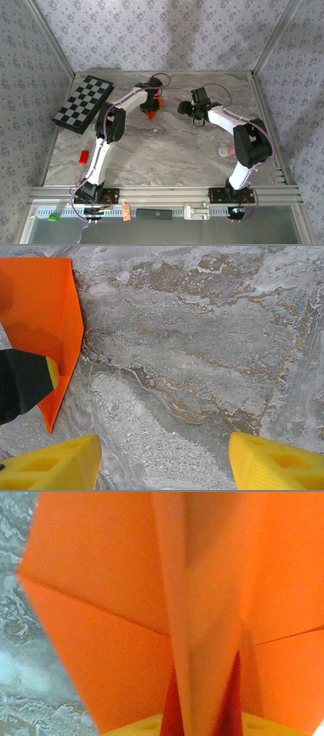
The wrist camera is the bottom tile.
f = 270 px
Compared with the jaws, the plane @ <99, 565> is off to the left.
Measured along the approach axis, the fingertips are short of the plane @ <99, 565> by 13 mm.
